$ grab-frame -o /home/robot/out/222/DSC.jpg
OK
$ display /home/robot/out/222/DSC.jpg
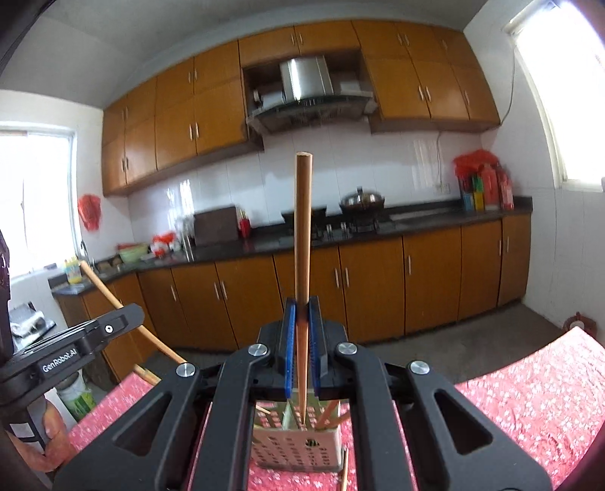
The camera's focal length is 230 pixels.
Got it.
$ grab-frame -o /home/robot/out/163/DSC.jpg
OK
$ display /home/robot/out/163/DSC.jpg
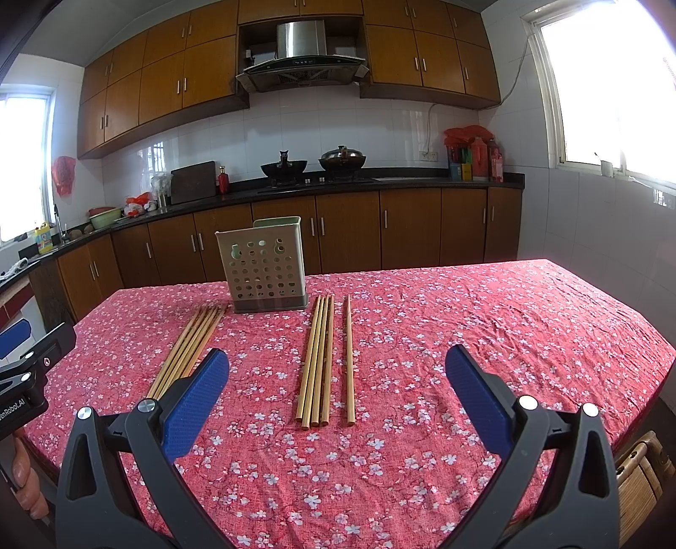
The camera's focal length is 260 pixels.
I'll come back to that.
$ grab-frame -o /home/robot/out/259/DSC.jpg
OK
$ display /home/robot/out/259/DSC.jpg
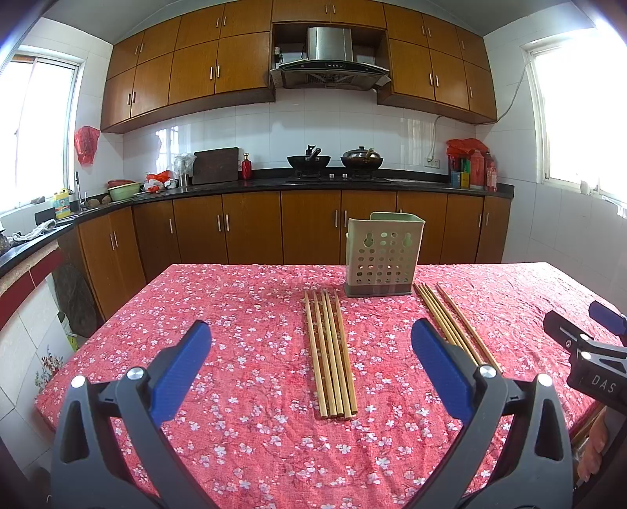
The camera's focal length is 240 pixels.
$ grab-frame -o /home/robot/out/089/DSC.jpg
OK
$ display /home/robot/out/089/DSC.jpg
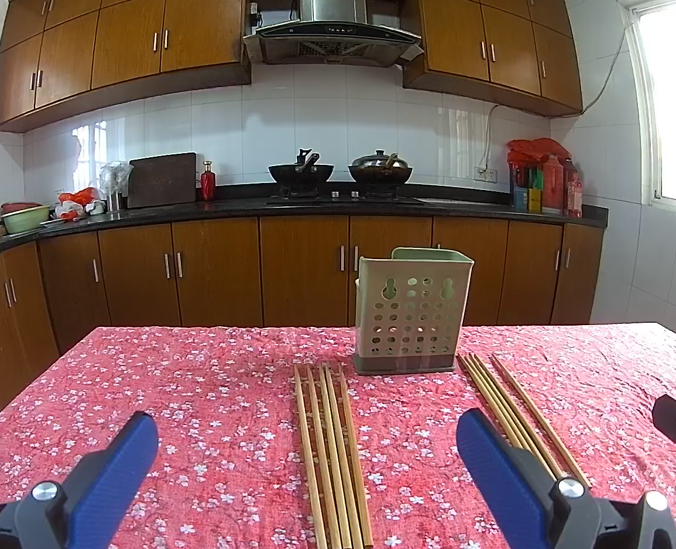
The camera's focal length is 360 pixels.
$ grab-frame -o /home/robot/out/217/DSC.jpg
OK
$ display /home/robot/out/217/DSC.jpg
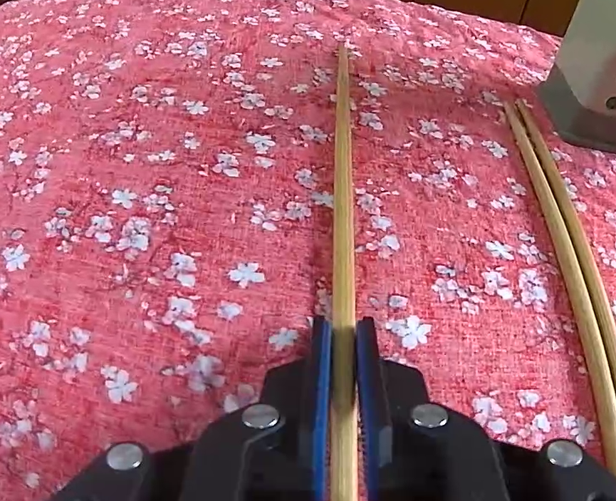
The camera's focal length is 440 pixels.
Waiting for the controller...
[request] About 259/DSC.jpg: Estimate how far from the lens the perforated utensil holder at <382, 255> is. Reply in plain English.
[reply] Depth: 1.3 ft.
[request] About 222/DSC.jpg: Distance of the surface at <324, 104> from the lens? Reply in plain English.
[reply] Approximately 4.2 ft.
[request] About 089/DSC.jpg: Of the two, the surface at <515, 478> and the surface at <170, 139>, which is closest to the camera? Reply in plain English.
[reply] The surface at <515, 478>, I think.
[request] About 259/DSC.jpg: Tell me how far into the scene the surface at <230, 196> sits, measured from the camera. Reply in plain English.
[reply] I'd estimate 4.7 ft.
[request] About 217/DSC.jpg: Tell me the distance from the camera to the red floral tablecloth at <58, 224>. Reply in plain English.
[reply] I'd estimate 0.5 ft.
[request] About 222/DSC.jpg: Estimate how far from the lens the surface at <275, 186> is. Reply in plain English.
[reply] 6.0 ft, roughly.
